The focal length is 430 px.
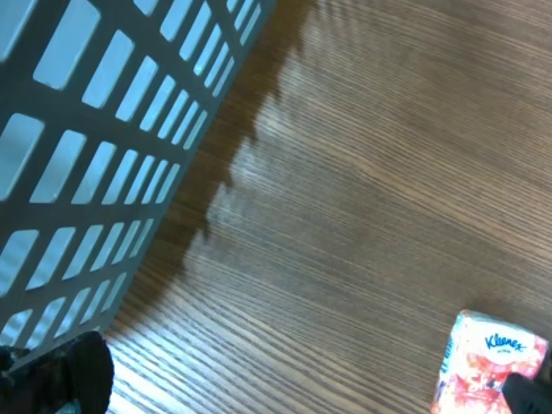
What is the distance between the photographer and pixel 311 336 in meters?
0.297

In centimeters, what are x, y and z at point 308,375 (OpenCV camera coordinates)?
(2.3, 11.6, 29.6)

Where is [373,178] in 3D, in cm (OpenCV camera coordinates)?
(6.9, -2.0, 29.5)

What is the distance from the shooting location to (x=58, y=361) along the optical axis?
3.41 inches

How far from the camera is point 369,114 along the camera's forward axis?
11.75 inches

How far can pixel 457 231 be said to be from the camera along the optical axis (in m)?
0.283

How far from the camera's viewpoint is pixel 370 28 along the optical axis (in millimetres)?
302

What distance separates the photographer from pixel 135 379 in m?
0.318

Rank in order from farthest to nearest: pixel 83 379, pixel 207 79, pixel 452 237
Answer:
pixel 452 237 > pixel 207 79 > pixel 83 379

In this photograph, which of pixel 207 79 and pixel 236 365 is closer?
pixel 207 79

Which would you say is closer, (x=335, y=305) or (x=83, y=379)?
(x=83, y=379)

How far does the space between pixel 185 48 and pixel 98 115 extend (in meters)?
0.057

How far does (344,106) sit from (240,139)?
0.078 m

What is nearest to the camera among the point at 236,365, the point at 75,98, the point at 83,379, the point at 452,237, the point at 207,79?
the point at 83,379

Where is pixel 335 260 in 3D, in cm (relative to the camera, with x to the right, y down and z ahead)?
(4.2, 3.7, 29.7)

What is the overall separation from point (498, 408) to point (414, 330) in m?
0.069

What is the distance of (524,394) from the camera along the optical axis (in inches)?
9.36

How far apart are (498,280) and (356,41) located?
0.197m

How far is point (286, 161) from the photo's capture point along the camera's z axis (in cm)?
30.7

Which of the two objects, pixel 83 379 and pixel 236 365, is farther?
pixel 236 365

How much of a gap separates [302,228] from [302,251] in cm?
1.6

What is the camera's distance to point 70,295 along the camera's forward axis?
217mm

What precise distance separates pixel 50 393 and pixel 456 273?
0.258 metres
